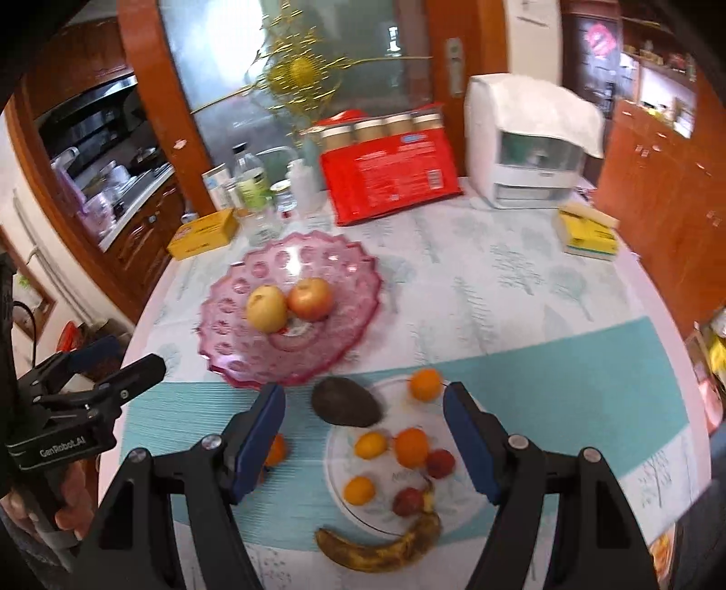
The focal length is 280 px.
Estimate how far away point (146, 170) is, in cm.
125.4
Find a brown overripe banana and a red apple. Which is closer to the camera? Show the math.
Brown overripe banana: at (409, 548), depth ≈ 19.6 cm
Red apple: at (311, 302), depth ≈ 37.3 cm
Compare the depths: 19.6 < 37.3
Answer: brown overripe banana
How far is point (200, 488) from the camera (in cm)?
5.2
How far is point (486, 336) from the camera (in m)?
0.36
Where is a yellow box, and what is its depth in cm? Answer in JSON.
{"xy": [210, 232], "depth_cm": 56.1}
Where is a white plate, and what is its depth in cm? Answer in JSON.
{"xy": [457, 504], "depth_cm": 23.8}
